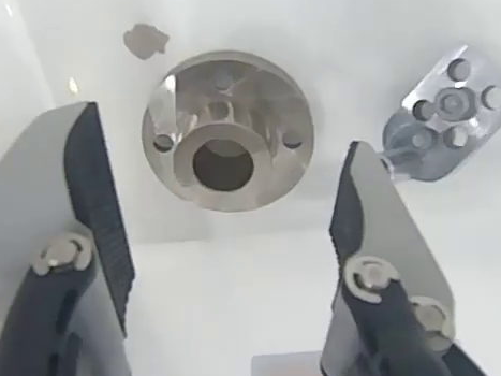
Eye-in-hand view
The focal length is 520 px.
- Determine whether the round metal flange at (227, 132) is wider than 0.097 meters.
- No
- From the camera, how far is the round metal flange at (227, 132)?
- 14.8 centimeters or so.
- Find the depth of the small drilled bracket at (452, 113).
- That's 15.4 centimeters.
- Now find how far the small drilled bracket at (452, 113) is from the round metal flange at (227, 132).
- About 6.9 centimeters.
